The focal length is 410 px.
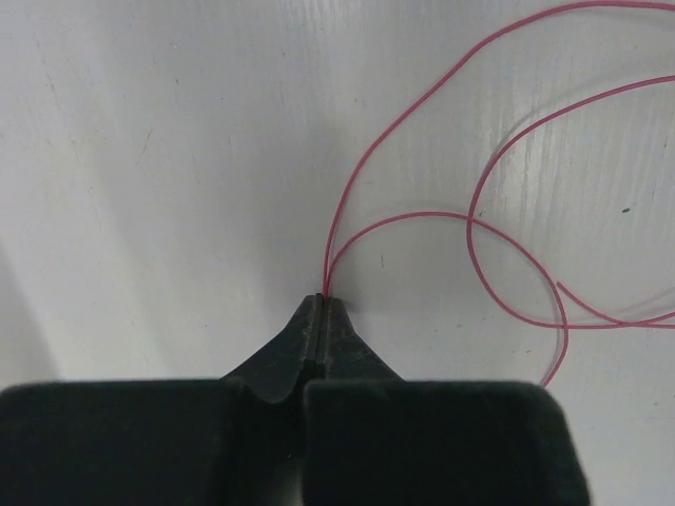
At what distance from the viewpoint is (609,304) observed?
0.14 meters

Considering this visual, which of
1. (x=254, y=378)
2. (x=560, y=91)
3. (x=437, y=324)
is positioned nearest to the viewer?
(x=254, y=378)

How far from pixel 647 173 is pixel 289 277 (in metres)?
0.12

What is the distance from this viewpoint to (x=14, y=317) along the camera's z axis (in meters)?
0.17

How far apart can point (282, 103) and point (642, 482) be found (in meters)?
0.21

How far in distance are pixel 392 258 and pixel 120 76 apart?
10.6cm

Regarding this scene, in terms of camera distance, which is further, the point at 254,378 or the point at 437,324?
the point at 437,324

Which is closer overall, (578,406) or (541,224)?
(541,224)

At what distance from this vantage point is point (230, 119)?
131 millimetres

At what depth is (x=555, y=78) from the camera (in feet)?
0.39

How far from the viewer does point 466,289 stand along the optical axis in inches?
5.77

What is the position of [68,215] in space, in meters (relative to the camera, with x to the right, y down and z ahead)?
(-0.100, -0.016, 0.150)

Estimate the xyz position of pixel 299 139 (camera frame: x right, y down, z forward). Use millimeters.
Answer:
(-13, -38, 132)

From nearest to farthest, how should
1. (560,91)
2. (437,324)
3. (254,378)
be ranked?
(254,378) < (560,91) < (437,324)

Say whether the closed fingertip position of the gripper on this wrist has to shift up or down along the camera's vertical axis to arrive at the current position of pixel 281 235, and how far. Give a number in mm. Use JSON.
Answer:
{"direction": "up", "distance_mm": 24}

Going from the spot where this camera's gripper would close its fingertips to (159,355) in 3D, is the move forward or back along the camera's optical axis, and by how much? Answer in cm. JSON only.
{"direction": "forward", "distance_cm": 2.2}

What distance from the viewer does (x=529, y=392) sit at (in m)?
0.03

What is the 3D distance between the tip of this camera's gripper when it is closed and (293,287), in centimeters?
1.3

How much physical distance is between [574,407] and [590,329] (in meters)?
0.04

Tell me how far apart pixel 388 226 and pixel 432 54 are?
0.176 ft

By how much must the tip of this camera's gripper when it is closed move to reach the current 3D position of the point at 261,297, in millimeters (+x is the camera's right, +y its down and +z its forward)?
(-24, -2, 6)

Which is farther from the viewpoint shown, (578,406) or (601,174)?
(578,406)

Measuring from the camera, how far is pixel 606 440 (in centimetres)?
16.7

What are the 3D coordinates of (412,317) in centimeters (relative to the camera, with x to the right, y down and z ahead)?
(2.7, 2.2, 15.3)

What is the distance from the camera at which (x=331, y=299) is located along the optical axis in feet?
0.46

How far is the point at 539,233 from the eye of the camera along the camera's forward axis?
0.14m

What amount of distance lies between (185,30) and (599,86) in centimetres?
12.3
